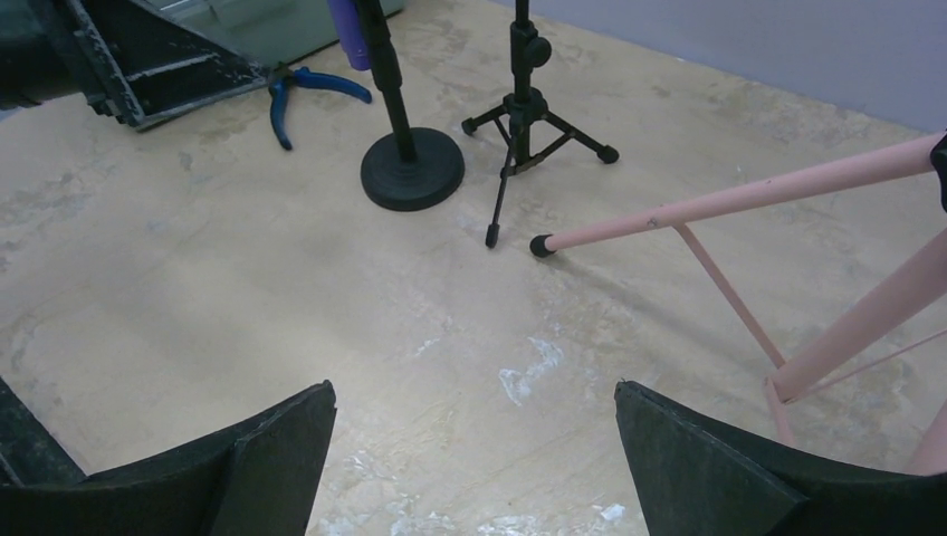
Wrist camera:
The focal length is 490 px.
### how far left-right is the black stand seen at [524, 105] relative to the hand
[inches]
right: 1.7 inches

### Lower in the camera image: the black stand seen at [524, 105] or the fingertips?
the fingertips

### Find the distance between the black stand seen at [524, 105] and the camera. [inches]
16.4 inches

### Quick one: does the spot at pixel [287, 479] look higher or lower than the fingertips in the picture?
lower

